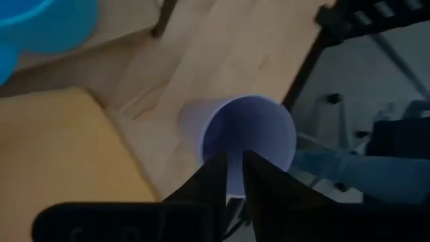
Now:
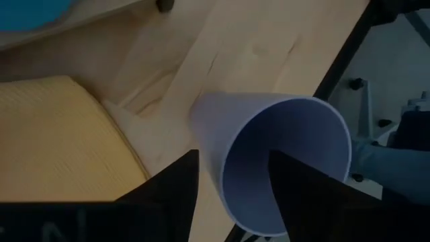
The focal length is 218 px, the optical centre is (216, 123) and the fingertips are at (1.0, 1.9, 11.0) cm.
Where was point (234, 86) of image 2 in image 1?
[215, 94]
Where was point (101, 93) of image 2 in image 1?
[105, 101]
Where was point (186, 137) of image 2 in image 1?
[176, 137]
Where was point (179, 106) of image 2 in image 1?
[170, 112]
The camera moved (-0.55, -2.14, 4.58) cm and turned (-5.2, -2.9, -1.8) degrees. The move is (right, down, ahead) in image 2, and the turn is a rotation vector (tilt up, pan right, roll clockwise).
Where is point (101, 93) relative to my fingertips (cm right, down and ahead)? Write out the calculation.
Match in image 1: (105, 101)
Lens distortion: small
Corrected for the turn = (105, 101) rotated by (5.2, 2.9, 1.8) degrees = (118, 78)
Shift in x = 118 - 101 = 17 px
Pixels from centre = 118 - 216 = -98 px
Depth = (focal length * move right - pixels from centre * move ahead) / shift = (218 * (-0.55) - (-98) * 4.58) / 17 = (-119.9 - (-448.84)) / 17 = 328.94 / 17 = 19.3 cm
Right of the camera = (x - centre x) * depth / focal length = (101 - 216) * 19.3 / 218 = -10.2 cm
Down from the camera = (y - centre y) * depth / focal length = (93 - 123) * 19.3 / 218 = -2.7 cm
From the fingertips = (right, down, depth) - fingertips = (-10.2, -2.7, 19.3) - (1.0, 1.9, 11.0) = (-11.2, -4.6, 8.3) cm
Between the fingers? no
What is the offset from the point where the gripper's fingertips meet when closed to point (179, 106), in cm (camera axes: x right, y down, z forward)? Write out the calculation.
Match in image 1: (170, 112)
Lens distortion: small
Corrected for the turn = (170, 112) rotated by (5.2, 2.9, 1.8) degrees = (182, 91)
Shift in y = 91 - 106 = -15 px
Pixels from centre = 91 - 123 = -32 px
Depth = (focal length * move down - pixels from centre * move ahead) / shift = (218 * (-2.14) - (-32) * 4.58) / (-15) = (-466.52 - (-146.56)) / (-15) = -319.96 / (-15) = 21.3 cm
Right of the camera = (x - centre x) * depth / focal length = (179 - 216) * 21.3 / 218 = -3.6 cm
Down from the camera = (y - centre y) * depth / focal length = (106 - 123) * 21.3 / 218 = -1.7 cm
From the fingertips = (right, down, depth) - fingertips = (-3.6, -1.7, 21.3) - (1.0, 1.9, 11.0) = (-4.6, -3.6, 10.3) cm
Between the fingers? no
